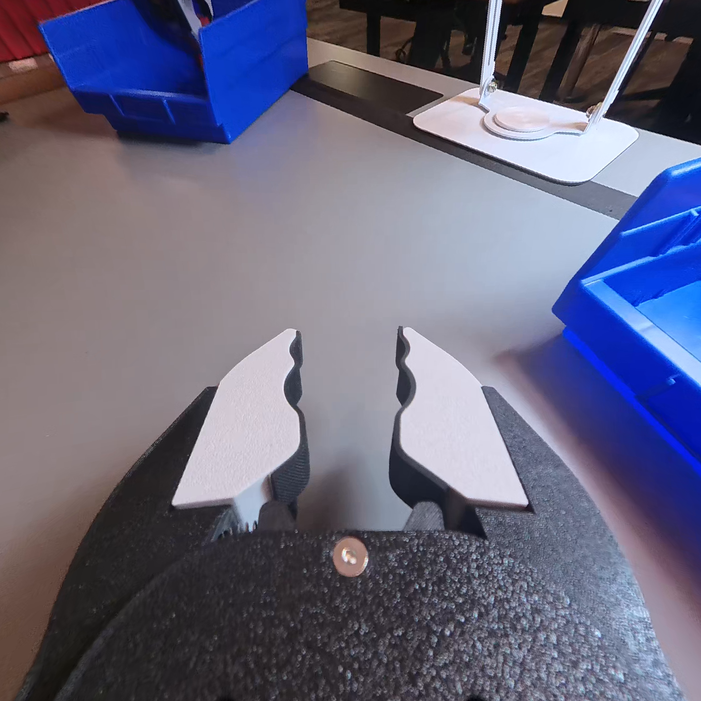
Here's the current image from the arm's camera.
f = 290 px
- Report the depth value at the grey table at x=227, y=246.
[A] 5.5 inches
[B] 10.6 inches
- B
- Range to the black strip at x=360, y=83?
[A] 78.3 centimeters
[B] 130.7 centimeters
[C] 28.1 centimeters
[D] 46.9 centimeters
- D
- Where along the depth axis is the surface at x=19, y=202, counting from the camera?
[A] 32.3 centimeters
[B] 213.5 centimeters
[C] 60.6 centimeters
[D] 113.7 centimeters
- A
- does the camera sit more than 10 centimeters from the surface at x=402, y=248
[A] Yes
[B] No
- A
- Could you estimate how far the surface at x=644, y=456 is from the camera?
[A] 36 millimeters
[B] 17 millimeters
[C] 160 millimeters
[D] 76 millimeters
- C
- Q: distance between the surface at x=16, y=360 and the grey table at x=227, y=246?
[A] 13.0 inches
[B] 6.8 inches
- B
